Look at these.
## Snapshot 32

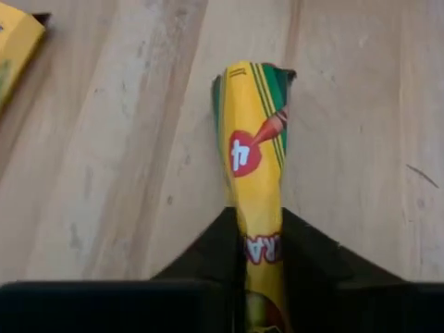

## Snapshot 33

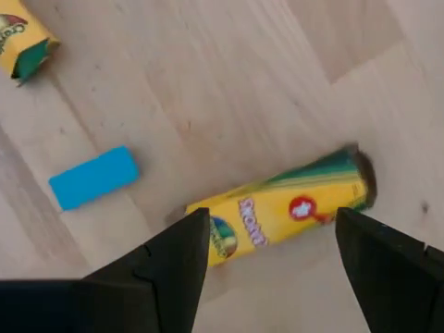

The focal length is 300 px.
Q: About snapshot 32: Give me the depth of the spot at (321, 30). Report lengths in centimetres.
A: around 14.1 cm
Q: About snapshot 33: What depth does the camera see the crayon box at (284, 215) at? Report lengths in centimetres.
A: around 15.9 cm
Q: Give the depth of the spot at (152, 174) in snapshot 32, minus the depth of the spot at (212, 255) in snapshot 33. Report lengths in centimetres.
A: -4.3 cm
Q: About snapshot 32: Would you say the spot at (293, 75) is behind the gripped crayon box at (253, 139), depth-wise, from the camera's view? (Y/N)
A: Y
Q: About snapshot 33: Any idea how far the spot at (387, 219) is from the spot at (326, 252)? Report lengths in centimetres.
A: around 4.1 cm
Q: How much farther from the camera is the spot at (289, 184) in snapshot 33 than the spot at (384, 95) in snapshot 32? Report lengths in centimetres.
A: 3.1 cm
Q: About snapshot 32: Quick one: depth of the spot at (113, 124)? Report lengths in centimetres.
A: around 13.5 cm
